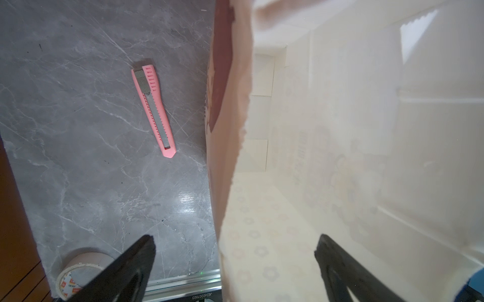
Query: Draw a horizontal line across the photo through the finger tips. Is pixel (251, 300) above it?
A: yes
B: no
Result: B
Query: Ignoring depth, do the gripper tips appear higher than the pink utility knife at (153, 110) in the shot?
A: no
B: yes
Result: A
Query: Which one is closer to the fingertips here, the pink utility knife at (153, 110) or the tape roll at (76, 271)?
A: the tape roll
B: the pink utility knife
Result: B
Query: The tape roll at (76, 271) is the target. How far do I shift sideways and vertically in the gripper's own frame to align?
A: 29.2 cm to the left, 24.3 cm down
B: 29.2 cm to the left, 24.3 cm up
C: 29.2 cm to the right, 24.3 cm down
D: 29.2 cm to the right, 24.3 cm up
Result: A
